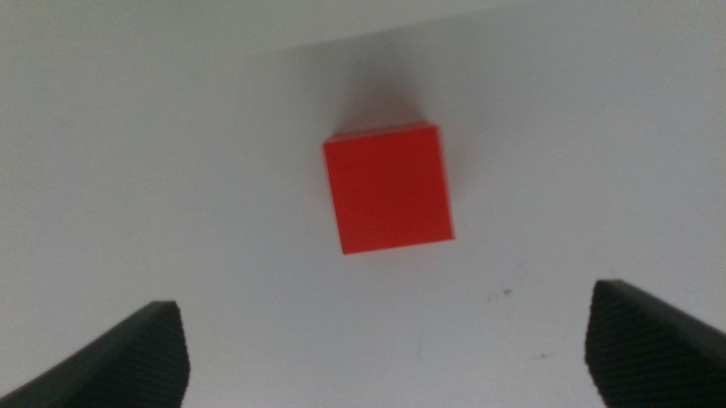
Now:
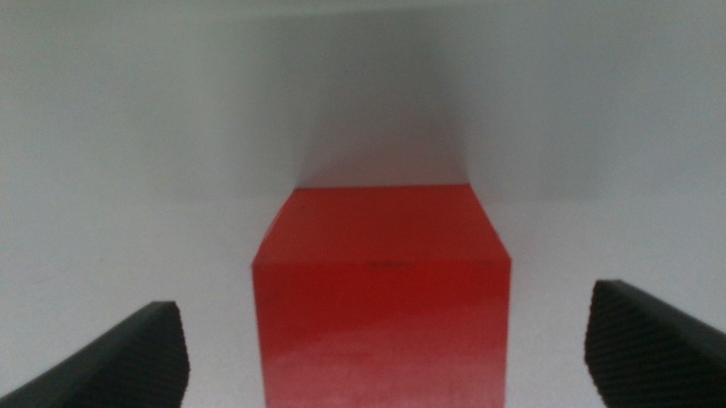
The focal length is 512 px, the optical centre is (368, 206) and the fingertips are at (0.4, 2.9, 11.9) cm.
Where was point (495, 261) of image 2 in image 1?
[430, 128]
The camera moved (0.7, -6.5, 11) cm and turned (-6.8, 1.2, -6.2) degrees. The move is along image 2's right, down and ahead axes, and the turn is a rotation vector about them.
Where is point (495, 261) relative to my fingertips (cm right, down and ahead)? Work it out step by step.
Same point in image 1: (430, 128)
Lens distortion: small
Without the rotation = (430, 128) rotated by (6.8, -1.2, 6.2) degrees = (432, 72)
Shift in y = 72 - 261 = -189 px
Pixels from centre = 72 - 206 = -134 px
Depth = (focal length × move down - pixels from centre × move ahead) / shift = (512 × (-6.5) - (-134) × 11) / (-189) = (-3328 - (-1474)) / (-189) = -1854 / (-189) = 9.8 cm
Right of the camera = (x - centre x) × depth / focal length = (495 - 368) × 9.8 / 512 = 2.4 cm
Down from the camera = (y - centre y) × depth / focal length = (261 - 206) × 9.8 / 512 = 1.1 cm
Offset = (right, down, depth) - fingertips = (2.4, 1.1, 9.8) - (0.4, 2.9, 11.9) = (2.0, -1.8, -2.1) cm
If I closed now, would that point be between the fingertips? no
